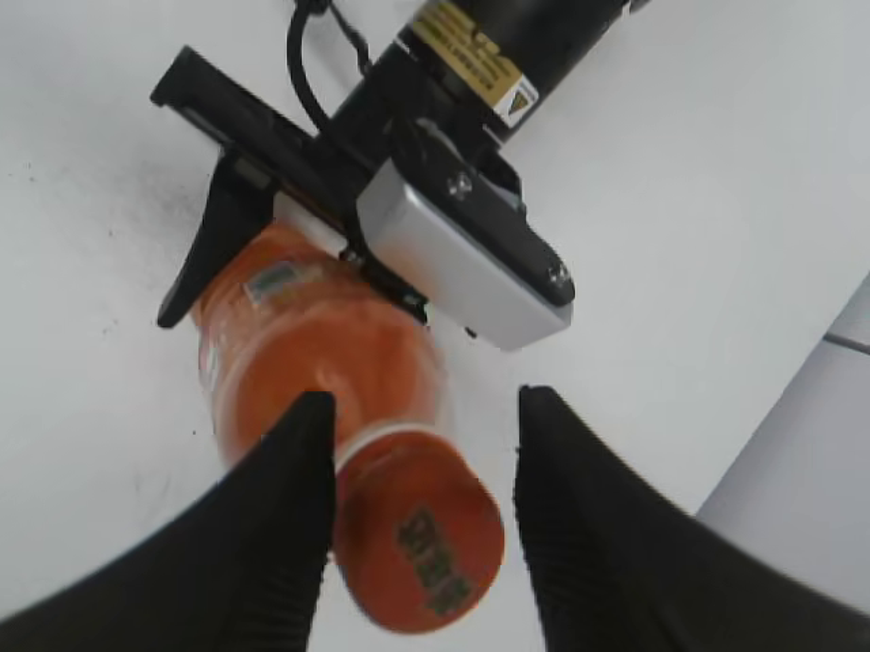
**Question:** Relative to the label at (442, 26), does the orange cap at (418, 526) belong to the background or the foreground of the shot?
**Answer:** the foreground

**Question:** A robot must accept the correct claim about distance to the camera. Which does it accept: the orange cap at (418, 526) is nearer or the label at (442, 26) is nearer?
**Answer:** the orange cap is nearer

